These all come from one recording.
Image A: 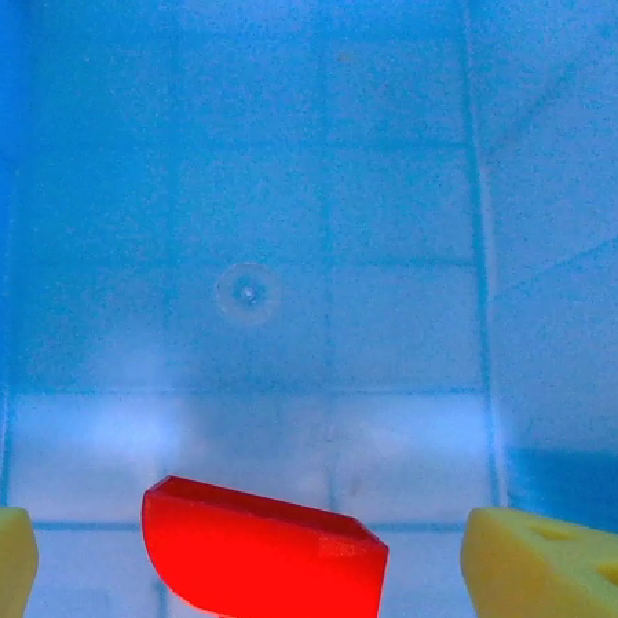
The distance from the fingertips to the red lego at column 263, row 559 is 2.2 centimeters.
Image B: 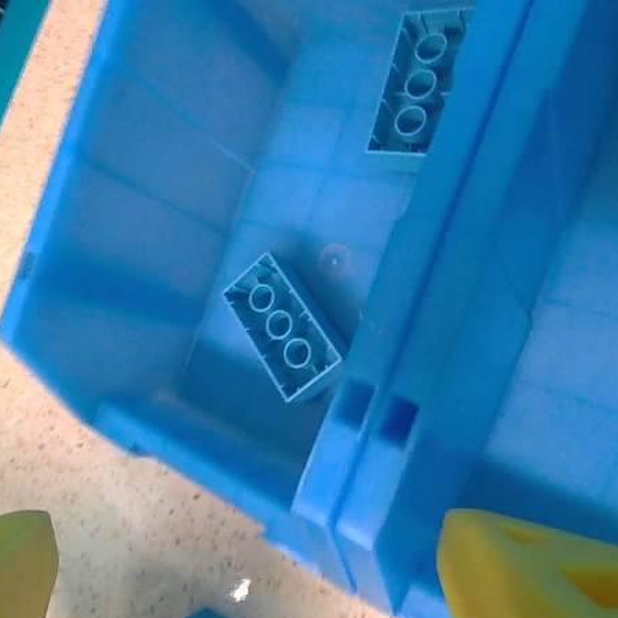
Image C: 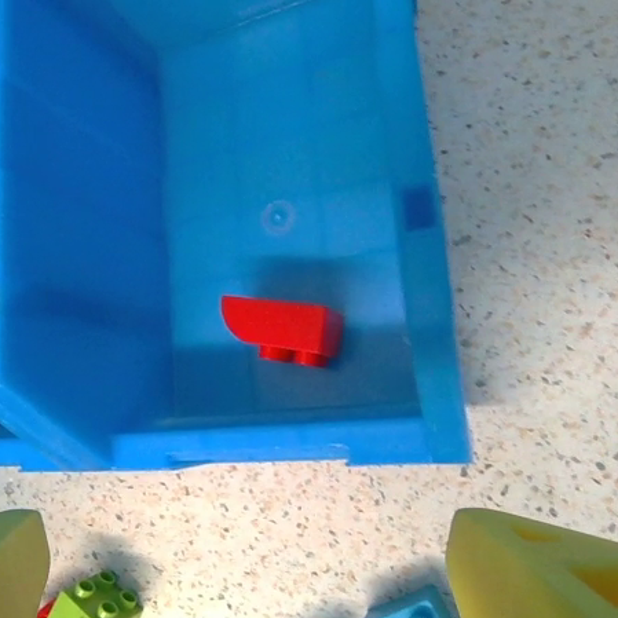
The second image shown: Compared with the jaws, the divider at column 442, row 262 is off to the right.
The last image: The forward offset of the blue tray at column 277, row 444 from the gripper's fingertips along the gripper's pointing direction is 9.1 centimeters.
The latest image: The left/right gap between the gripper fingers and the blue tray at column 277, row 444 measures 1.3 centimeters to the right.
